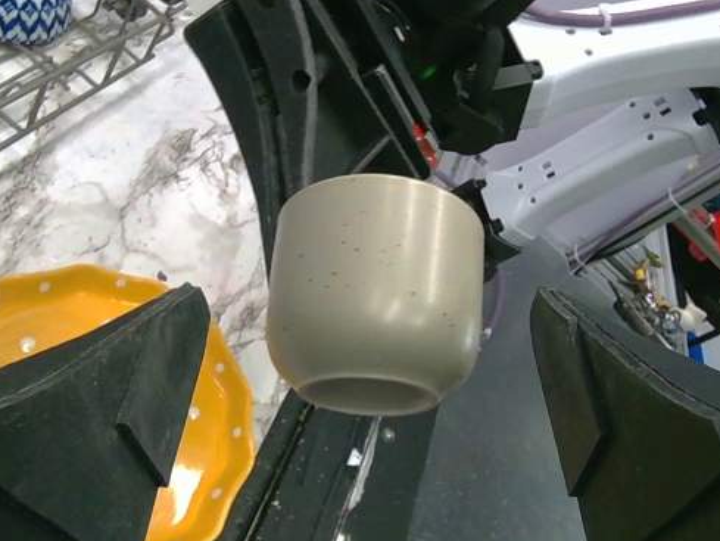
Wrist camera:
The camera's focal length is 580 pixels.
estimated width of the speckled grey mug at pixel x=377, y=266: 6.0 cm
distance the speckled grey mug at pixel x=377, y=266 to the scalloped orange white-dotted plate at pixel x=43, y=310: 30.1 cm
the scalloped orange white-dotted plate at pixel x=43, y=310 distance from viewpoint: 35.6 cm
